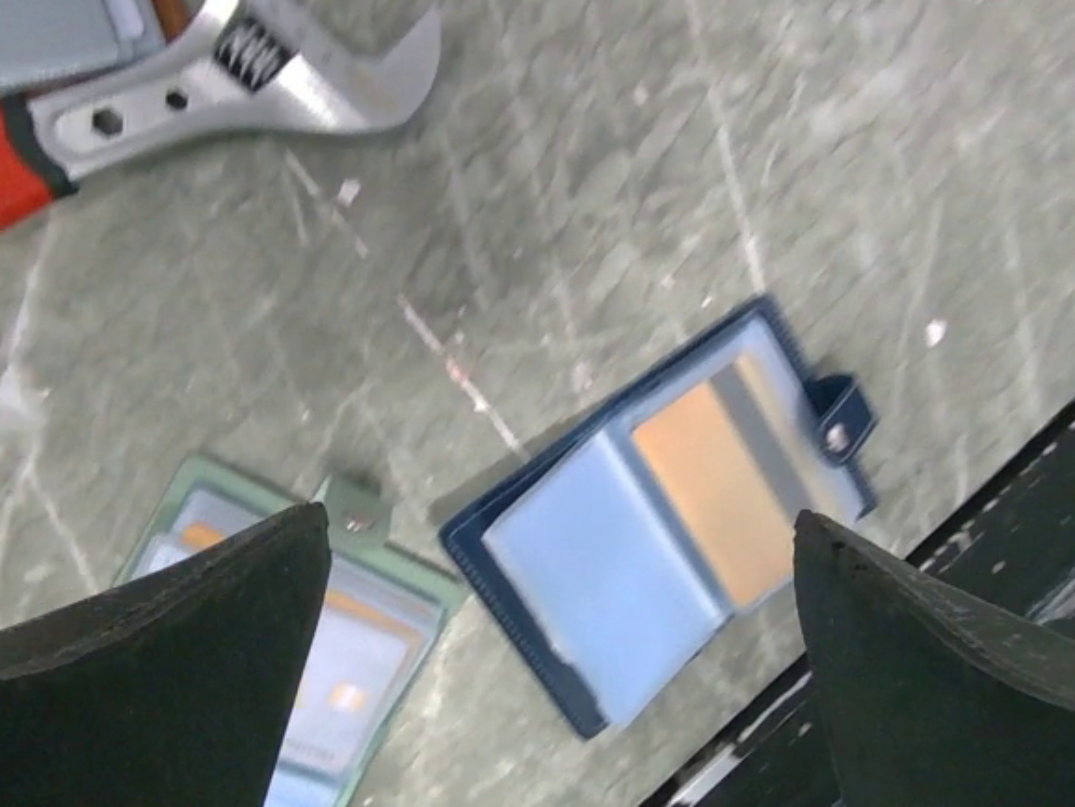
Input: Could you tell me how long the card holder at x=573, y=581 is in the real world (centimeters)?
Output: about 16.4 cm
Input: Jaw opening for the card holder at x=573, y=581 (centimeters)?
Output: about 10.1 cm
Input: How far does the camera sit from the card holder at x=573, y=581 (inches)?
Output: about 11.2 in
